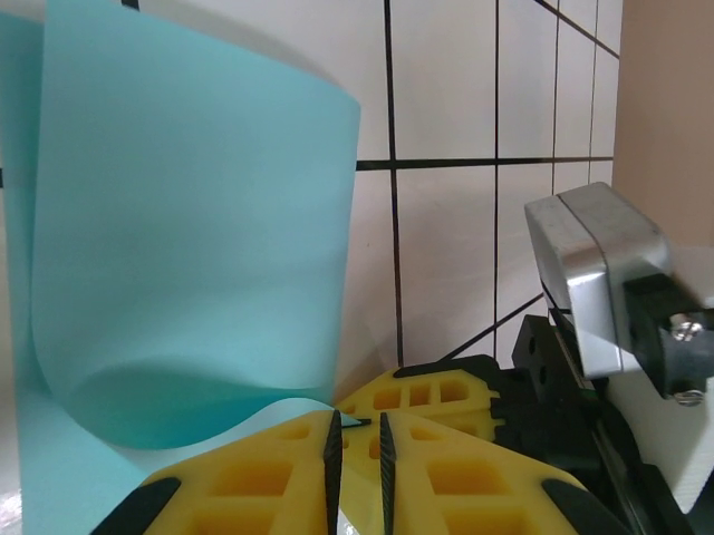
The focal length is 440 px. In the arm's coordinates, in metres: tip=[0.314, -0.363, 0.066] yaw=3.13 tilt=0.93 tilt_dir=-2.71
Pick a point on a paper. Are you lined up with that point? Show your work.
Paper: at (190, 245)
Going straight down, the gripper lands at: (216, 374)
Gap right in the image ≈ -0.006 m
Gap up in the image ≈ 0.038 m
Image right, in the arm's axes = (cos(yaw), sin(yaw)) = (cos(3.13), sin(3.13)) = (-1.000, 0.012)
Image up, in the arm's axes = (-sin(yaw), cos(yaw)) = (-0.012, -1.000)
Move = gap right · image right + gap up · image up = -0.006 · (-1.000, 0.012) + 0.038 · (-0.012, -1.000) = (0.006, -0.038) m
Goal = tip + move = (0.314, -0.363) + (0.006, -0.038) = (0.320, -0.401) m
Distance to move = √(0.006² + (-0.038)²) = 0.038 m
Lined up (within 0.02 m)? 0.038 ≥ 0.02, so no
